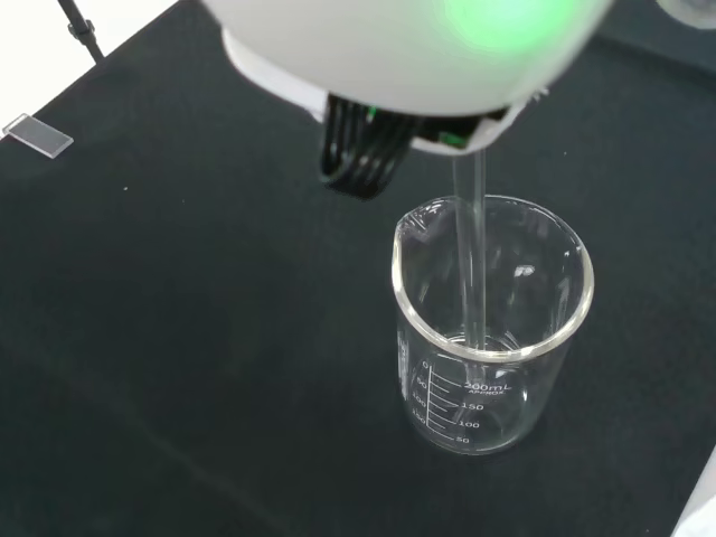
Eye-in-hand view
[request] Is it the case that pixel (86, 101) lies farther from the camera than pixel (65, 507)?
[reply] yes
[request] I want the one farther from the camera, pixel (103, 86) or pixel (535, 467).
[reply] pixel (103, 86)
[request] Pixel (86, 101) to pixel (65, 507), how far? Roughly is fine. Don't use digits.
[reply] twenty-seven centimetres
